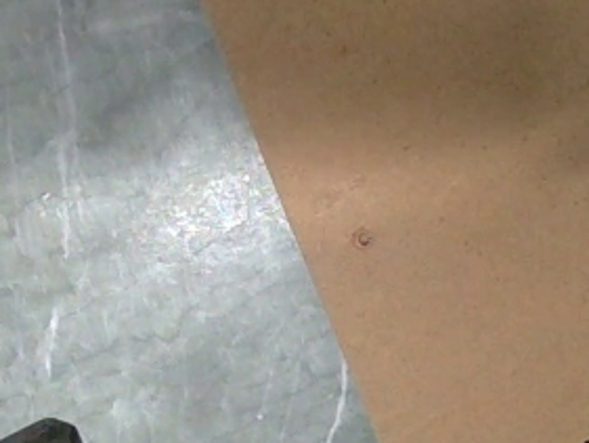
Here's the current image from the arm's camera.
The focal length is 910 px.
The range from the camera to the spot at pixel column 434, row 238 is 0.202 m.
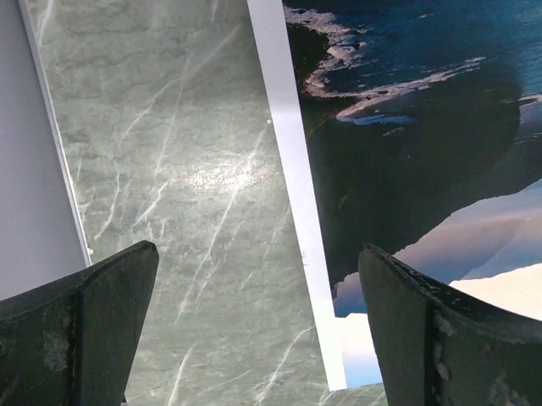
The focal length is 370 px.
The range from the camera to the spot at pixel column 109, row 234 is 0.248 m.
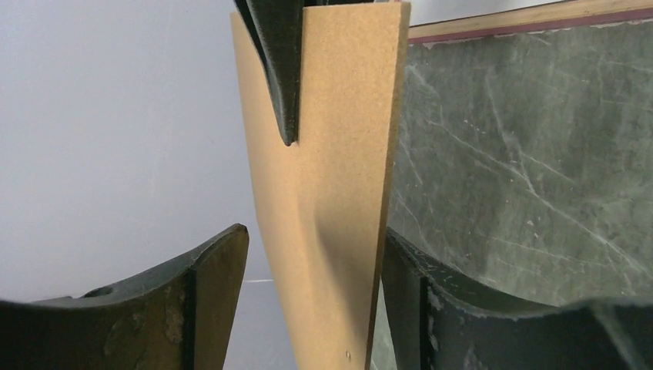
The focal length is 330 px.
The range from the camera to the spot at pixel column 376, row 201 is 0.093 m.
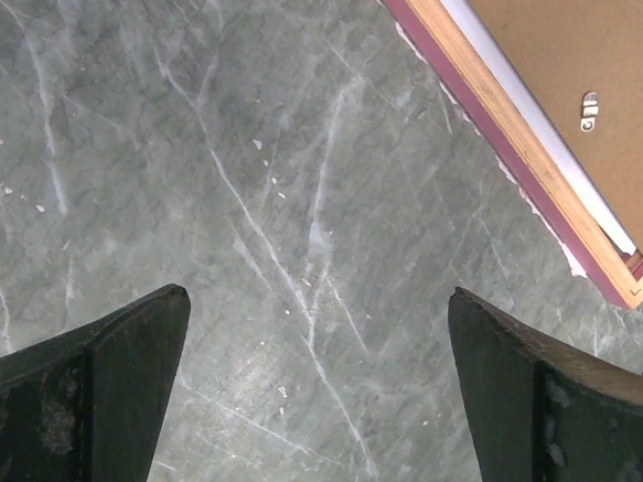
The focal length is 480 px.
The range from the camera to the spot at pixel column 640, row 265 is 0.317 m.
